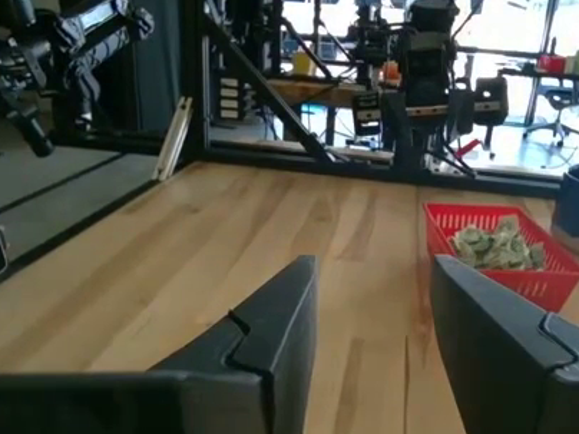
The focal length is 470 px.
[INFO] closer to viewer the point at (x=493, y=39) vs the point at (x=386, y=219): point at (x=386, y=219)
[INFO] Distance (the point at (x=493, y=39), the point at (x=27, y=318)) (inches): 159.8
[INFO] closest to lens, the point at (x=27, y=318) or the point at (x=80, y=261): point at (x=27, y=318)
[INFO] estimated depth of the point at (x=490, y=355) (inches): 2.9
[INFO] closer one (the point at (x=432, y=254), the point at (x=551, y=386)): point at (x=551, y=386)
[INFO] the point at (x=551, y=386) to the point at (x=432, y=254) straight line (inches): 17.7
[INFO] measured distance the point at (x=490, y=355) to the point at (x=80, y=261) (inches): 18.6
